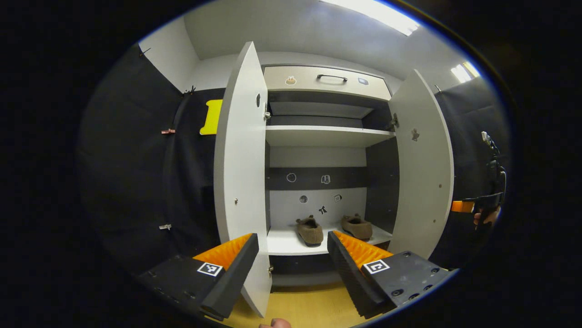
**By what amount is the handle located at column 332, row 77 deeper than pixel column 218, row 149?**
303 millimeters.

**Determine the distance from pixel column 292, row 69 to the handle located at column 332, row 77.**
167 millimeters.

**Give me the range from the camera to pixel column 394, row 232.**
382 millimeters.

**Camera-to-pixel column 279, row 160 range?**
700 millimeters.

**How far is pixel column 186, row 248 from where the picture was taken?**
657 millimeters.

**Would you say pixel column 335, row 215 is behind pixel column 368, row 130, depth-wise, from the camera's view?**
Yep.

